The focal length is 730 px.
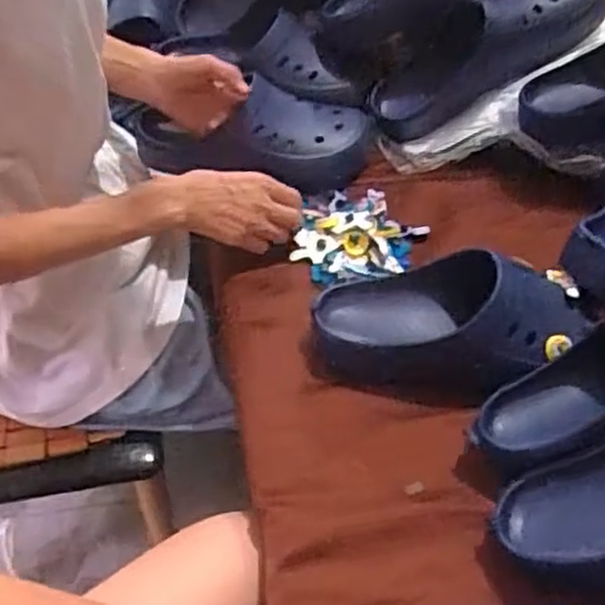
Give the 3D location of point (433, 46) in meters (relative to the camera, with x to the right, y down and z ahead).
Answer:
(0.155, -0.301, 0.876)

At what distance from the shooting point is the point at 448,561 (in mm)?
538

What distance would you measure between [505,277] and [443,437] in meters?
0.15

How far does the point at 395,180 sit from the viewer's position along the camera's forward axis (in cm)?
86.6

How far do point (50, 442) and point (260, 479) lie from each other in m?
0.35

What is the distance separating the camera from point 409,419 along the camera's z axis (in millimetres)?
637

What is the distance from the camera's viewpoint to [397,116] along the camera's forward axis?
2.919ft

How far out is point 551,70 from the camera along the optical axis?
0.82 metres

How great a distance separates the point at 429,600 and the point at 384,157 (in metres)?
0.51

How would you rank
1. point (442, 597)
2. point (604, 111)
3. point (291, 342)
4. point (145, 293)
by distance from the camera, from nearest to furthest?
point (442, 597) < point (291, 342) < point (604, 111) < point (145, 293)

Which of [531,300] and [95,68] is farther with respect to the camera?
[95,68]

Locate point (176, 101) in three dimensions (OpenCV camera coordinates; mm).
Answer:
(-136, -217, 811)

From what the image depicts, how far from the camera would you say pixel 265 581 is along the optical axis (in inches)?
20.88

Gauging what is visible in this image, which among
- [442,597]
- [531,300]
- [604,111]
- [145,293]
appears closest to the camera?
[442,597]

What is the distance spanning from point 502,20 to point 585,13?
9.1 cm

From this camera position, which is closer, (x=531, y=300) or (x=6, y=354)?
(x=531, y=300)

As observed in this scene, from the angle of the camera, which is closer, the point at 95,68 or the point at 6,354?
the point at 95,68

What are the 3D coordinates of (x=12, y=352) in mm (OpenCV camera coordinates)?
(-306, 54, 782)

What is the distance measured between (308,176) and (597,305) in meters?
0.36

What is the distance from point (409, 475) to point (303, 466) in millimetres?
87

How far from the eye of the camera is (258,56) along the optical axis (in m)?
0.93

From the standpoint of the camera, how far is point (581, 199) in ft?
2.60

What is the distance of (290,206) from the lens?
0.73 m
